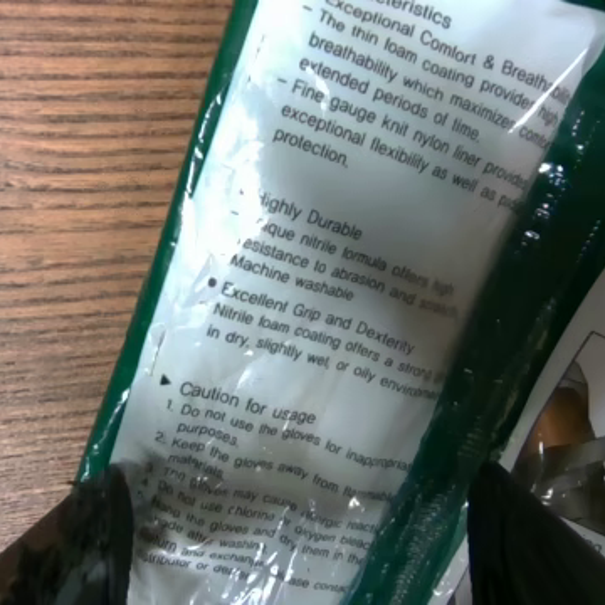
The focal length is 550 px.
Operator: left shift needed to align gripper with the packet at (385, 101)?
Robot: No.
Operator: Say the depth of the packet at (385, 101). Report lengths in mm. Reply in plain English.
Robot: The depth is 77 mm.
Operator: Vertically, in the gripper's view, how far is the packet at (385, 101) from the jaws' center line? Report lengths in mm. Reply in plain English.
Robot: Jog 64 mm up.
